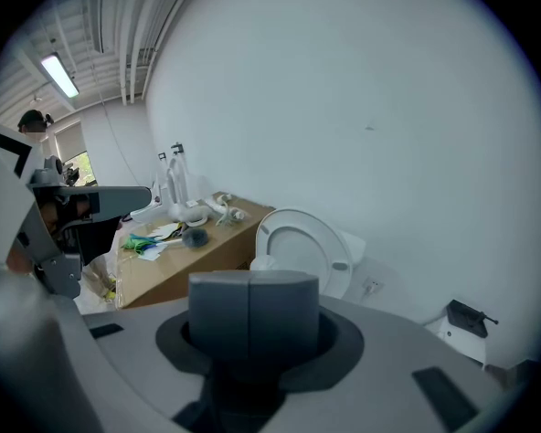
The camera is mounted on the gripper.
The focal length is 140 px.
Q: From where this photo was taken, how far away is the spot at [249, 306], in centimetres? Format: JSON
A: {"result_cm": 5.7}
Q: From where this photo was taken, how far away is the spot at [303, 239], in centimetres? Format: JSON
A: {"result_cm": 40.1}
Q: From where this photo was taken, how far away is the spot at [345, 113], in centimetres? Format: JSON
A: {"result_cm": 35.6}
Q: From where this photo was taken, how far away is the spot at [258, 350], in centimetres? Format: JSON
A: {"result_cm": 5.1}
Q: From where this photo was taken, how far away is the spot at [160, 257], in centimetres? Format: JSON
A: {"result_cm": 47.0}
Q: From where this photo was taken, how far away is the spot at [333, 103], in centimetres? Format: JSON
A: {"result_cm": 36.3}
